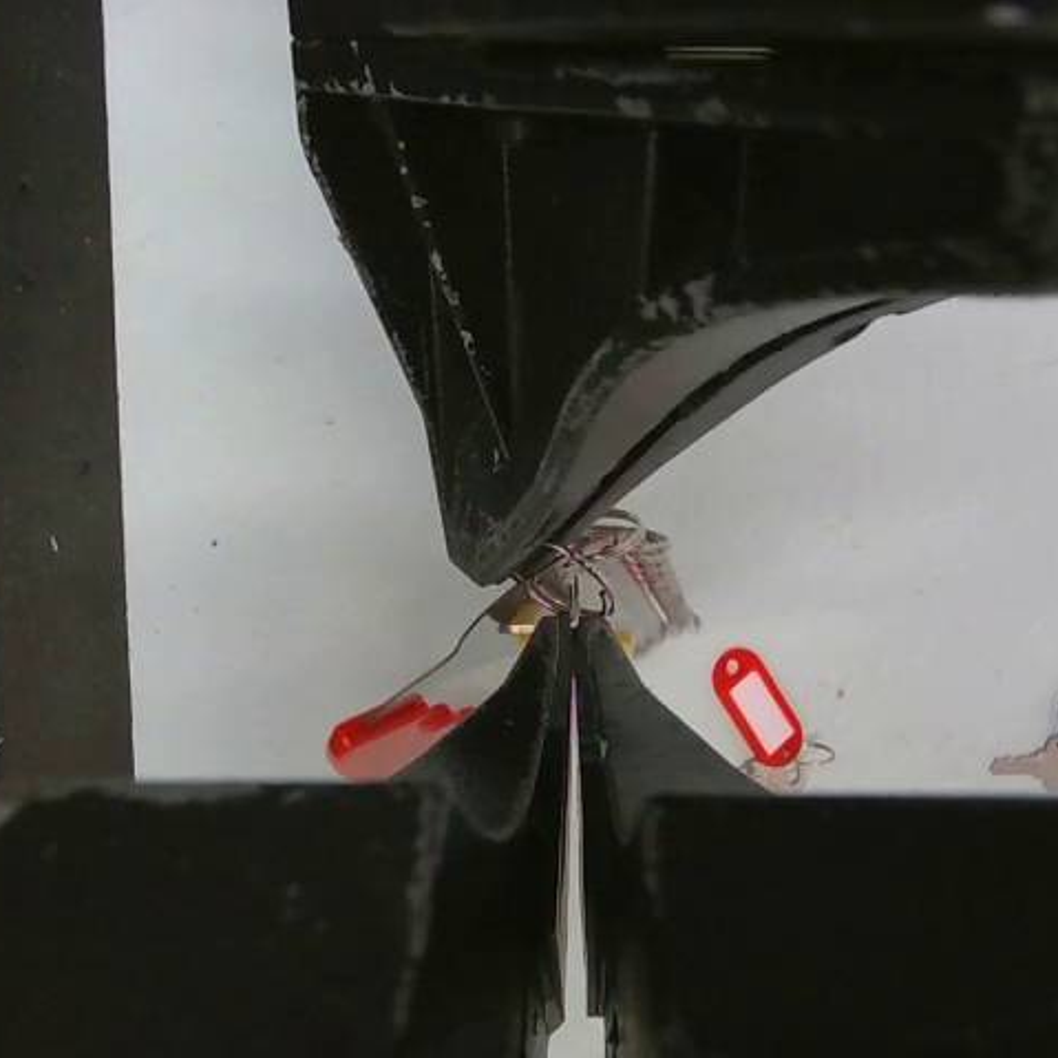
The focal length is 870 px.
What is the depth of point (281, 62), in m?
0.26
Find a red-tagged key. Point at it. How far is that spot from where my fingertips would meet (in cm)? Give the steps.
Where the fingertips would meet: pixel (573, 632), depth ≈ 14.9 cm
Red-tagged key: pixel (743, 683), depth ≈ 31.6 cm
Ahead = object depth - fingertip depth = 31.6 - 14.9 = 16.7 cm
Right of the fingertips ≈ 6.1 cm
Down from the fingertips ≈ 3.8 cm
Distance = √(ahead² + right² + down²) = √(16.7² + 6.1² + 3.8²) = 18.2 cm
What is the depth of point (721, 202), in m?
0.06
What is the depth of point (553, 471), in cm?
11.1
